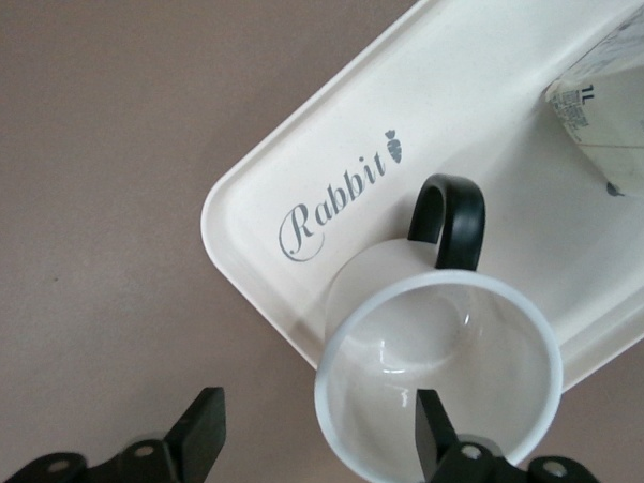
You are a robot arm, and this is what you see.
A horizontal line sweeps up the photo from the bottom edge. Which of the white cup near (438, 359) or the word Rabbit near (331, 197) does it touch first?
The white cup.

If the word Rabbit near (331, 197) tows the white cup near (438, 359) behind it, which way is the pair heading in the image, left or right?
Left.

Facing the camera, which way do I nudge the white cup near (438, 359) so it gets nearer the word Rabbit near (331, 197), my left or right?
Right.

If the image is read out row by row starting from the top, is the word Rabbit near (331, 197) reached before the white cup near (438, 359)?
Yes.

